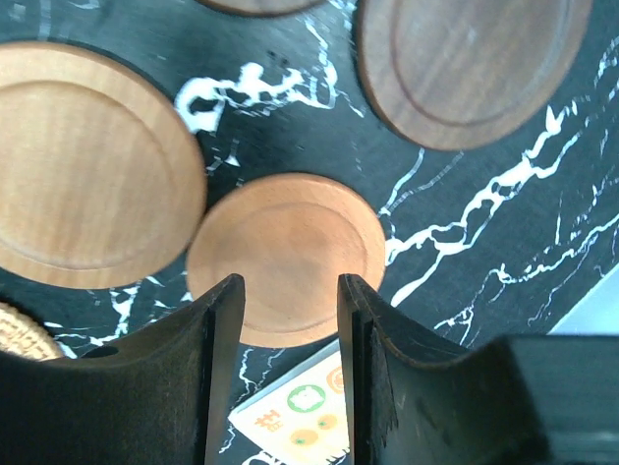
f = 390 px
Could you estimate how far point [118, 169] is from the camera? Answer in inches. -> Roughly 5 inches from the viewpoint.
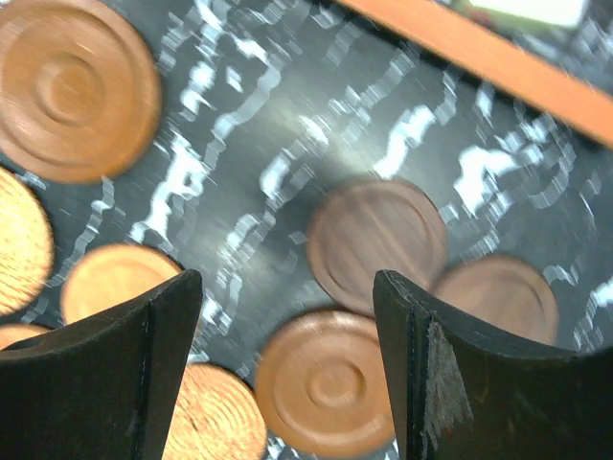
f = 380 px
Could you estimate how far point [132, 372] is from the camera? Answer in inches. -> Roughly 3 inches from the viewpoint.
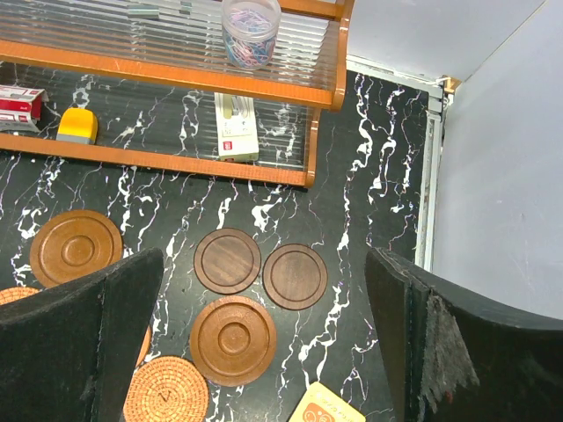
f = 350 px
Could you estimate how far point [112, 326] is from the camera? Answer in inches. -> Roughly 4 inches from the viewpoint.
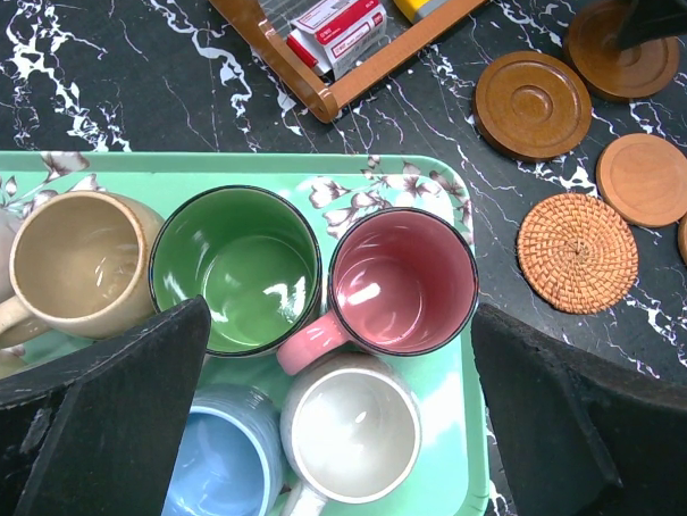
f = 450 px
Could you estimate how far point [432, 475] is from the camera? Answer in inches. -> Roughly 14 inches from the viewpoint.
